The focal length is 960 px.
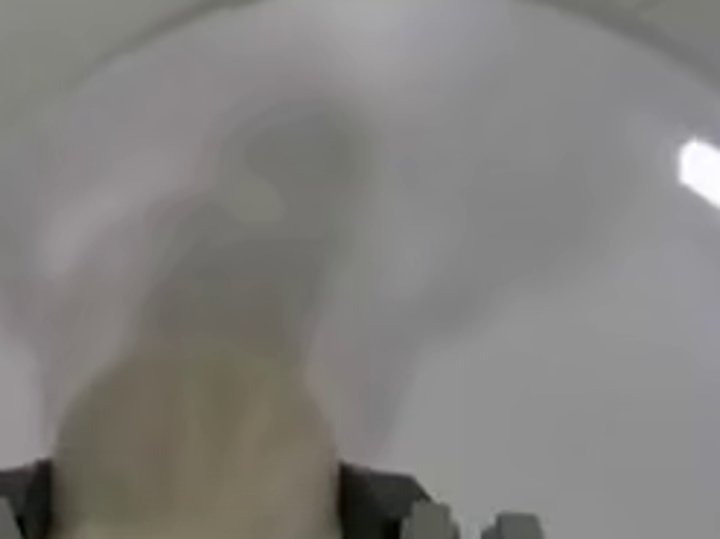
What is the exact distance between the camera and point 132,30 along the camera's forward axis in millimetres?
271

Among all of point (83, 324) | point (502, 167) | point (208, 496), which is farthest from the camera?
point (502, 167)

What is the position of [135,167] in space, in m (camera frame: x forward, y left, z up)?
(0.257, 0.062, 0.028)

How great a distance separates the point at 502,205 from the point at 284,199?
0.064m

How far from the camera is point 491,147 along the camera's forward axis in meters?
0.287

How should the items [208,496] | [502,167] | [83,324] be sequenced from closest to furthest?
[208,496], [83,324], [502,167]

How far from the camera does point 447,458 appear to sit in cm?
29.0

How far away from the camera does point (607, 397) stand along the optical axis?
0.302m

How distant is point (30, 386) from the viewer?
254 mm

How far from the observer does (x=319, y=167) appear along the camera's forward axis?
0.903 feet

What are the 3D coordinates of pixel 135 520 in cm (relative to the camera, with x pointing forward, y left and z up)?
(21.7, 5.2, -5.8)

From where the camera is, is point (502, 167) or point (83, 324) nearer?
point (83, 324)

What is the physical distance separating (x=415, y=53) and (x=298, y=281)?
0.071 m

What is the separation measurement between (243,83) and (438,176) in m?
0.063

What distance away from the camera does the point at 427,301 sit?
28.7cm

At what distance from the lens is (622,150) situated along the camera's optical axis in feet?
0.965

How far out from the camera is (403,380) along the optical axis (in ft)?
0.940

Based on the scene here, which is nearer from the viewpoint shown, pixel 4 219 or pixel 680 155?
pixel 4 219

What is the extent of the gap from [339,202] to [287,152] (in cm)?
2.1

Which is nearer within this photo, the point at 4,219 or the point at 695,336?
the point at 4,219

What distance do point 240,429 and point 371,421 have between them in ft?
0.210

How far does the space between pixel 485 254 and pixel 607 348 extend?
0.150ft

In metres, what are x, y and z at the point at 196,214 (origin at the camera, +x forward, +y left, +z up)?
(0.266, 0.046, 0.016)
